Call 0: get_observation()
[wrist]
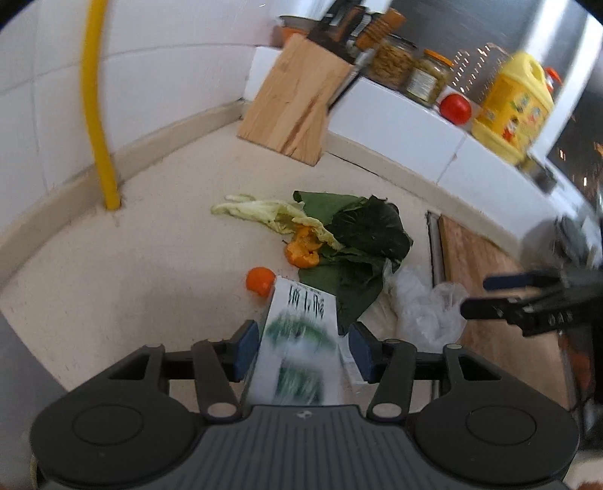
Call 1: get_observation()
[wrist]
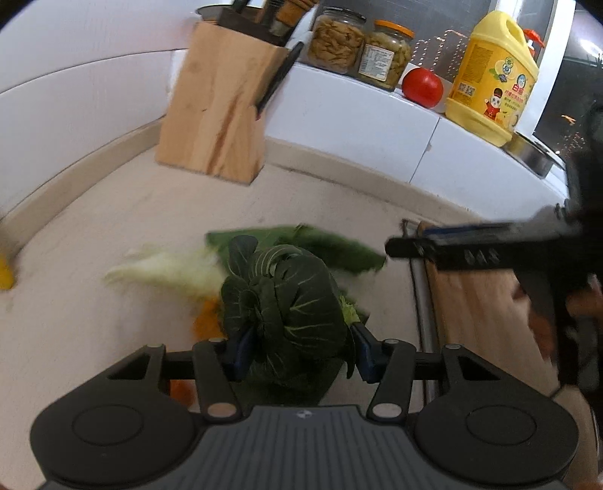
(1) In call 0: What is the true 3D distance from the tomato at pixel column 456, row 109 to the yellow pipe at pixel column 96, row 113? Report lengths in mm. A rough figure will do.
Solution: Roughly 574 mm.
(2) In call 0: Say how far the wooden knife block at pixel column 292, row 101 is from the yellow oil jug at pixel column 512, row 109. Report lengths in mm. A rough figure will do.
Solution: Looks like 407 mm.
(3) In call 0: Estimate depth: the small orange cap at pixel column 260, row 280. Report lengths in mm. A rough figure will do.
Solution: 256 mm, roughly.
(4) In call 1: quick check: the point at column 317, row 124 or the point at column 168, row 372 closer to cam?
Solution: The point at column 168, row 372 is closer.
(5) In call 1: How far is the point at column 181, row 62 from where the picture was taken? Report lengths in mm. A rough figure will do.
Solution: 351 mm.
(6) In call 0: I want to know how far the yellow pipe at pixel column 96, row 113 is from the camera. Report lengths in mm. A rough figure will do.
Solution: The camera is 198 mm from the yellow pipe at pixel column 96, row 113.
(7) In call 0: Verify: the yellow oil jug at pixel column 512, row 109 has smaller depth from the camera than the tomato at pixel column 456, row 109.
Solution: Yes
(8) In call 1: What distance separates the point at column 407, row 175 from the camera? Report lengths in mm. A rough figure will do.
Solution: That's 425 mm.
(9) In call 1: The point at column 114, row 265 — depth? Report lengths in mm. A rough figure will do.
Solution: Looks like 221 mm.
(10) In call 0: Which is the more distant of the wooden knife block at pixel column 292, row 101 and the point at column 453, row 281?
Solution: I'd go with the wooden knife block at pixel column 292, row 101.
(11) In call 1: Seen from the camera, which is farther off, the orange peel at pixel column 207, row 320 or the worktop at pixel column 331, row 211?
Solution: I think the worktop.
